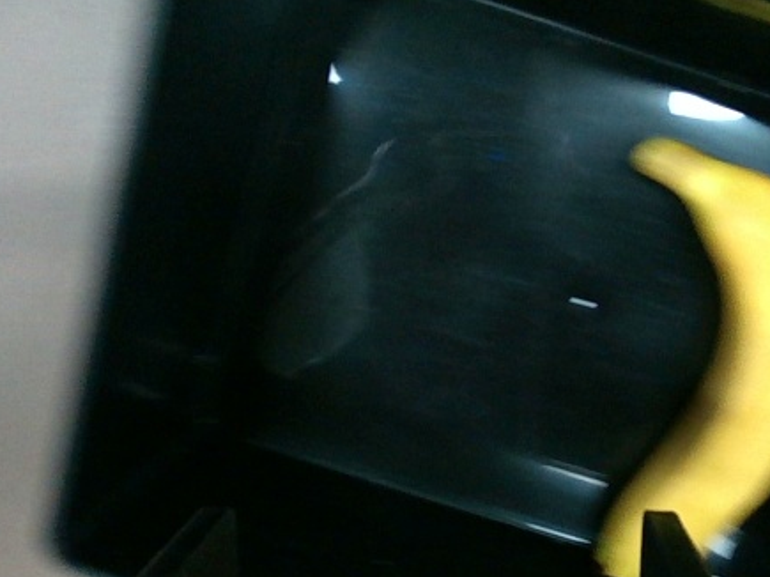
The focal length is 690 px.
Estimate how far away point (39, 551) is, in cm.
34.7
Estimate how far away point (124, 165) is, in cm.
19.8
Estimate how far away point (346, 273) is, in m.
0.304
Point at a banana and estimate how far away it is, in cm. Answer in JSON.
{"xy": [762, 397], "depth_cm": 26.4}
